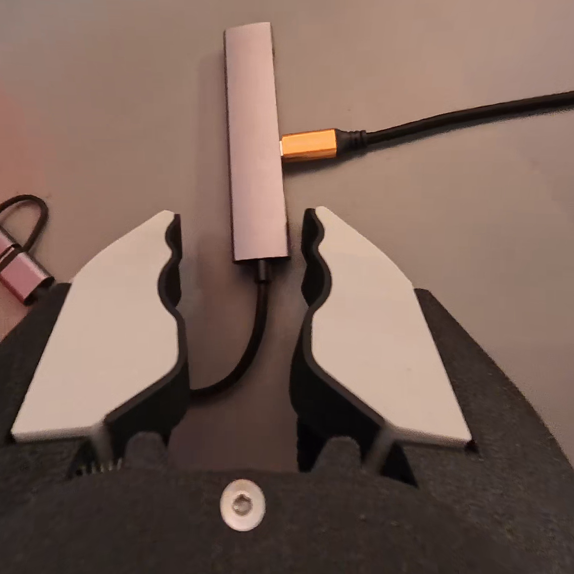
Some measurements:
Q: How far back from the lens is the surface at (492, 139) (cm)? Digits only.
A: 14.0
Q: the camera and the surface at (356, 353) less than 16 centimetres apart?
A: yep
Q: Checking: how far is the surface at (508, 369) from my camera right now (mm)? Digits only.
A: 134
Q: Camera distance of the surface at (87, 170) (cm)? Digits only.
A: 16.5
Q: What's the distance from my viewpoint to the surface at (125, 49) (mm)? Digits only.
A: 168
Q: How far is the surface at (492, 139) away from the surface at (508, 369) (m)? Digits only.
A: 0.079
